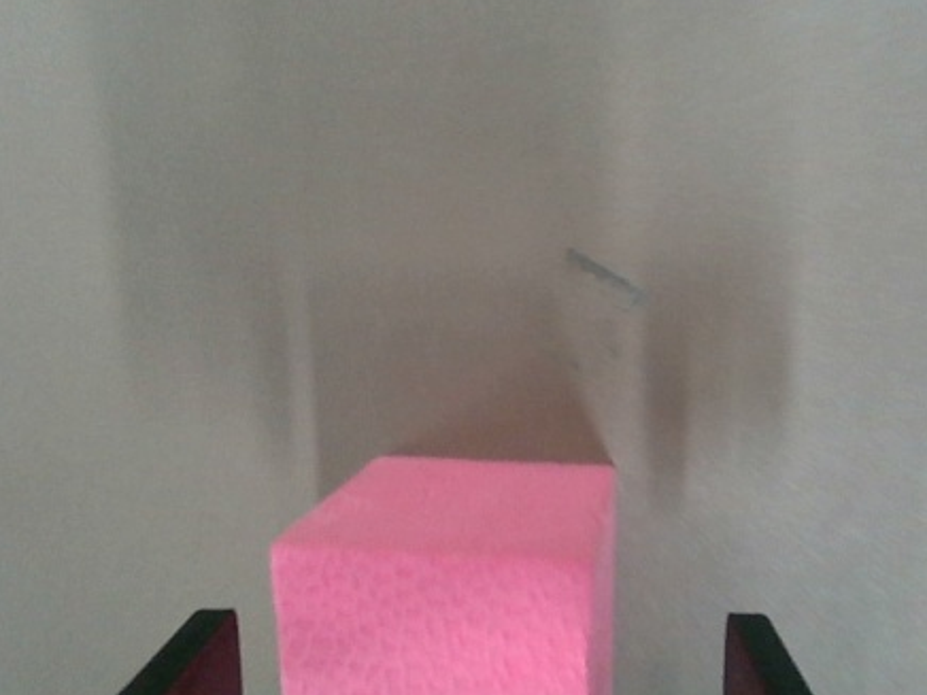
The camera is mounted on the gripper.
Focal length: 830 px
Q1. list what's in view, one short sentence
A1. A pink block, two dark gripper tips and a pale grey surface with a small dark mark.

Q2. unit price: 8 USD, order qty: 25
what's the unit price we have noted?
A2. 8 USD

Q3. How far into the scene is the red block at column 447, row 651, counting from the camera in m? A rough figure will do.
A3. 0.14

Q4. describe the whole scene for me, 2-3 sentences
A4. A pink block with a dimpled, foam-like front face sits on a plain greyish surface between two dark gripper tips. Soft shadows fall across the surface behind it. There's also a short grey mark on the surface, up and to the right of the block.

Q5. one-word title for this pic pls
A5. Block

